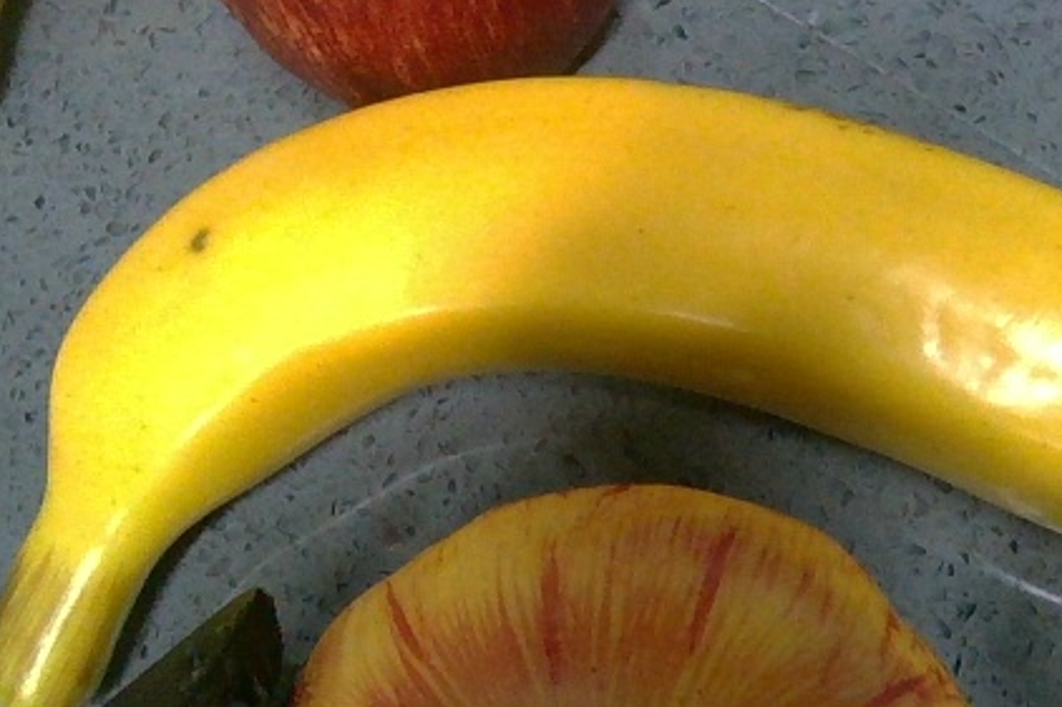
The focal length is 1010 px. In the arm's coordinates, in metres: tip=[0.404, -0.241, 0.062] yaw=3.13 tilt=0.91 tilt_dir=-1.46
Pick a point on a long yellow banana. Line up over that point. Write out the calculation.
Long yellow banana: at (892, 293)
Going straight down, the gripper lands at: (681, 600)
Gap right in the image ≈ 0.025 m
Gap up in the image ≈ 0.037 m
Image right, in the arm's axes = (cos(yaw), sin(yaw)) = (cos(3.13), sin(3.13)) = (-1.000, 0.012)
Image up, in the arm's axes = (-sin(yaw), cos(yaw)) = (-0.012, -1.000)
Move = gap right × image right + gap up × image up = 0.025 × (-1.000, 0.012) + 0.037 × (-0.012, -1.000) = (-0.025, -0.037) m
Target = tip + move = (0.404, -0.241) + (-0.025, -0.037) = (0.379, -0.278) m
Distance to move = √((-0.025)² + (-0.037)²) = 0.045 m
Already lined up (within 0.02 m)? 0.045 ≥ 0.02, so no
